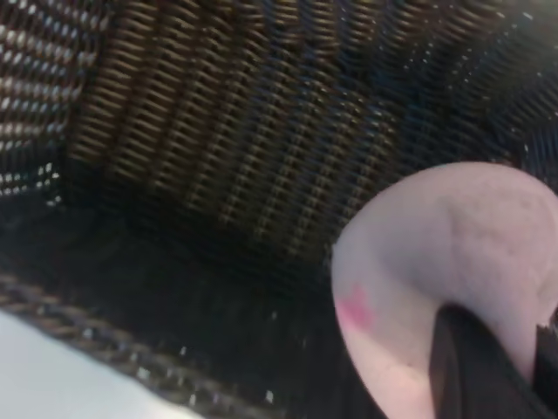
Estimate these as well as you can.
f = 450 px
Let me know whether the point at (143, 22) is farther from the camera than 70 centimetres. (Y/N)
N
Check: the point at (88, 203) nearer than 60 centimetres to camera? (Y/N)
Y
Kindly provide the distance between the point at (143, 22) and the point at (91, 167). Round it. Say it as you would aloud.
Ten centimetres
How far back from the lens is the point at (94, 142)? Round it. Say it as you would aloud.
Thirty centimetres
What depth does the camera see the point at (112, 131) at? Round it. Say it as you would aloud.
Thirty centimetres
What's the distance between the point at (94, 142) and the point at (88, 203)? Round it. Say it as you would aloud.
Four centimetres
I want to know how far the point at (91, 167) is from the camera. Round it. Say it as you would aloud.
Thirty centimetres
